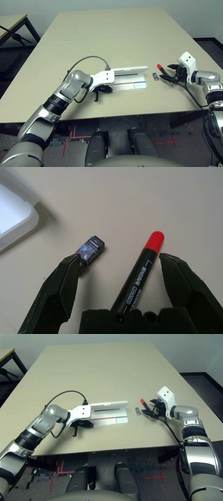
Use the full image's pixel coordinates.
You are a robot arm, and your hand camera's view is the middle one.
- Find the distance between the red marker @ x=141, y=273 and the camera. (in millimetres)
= 139
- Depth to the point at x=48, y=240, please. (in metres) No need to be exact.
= 0.15
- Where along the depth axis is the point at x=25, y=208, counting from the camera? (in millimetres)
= 163
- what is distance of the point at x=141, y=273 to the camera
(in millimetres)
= 139
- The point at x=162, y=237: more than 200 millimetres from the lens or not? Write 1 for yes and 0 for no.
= 0
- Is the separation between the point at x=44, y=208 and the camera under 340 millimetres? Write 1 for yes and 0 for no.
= 1
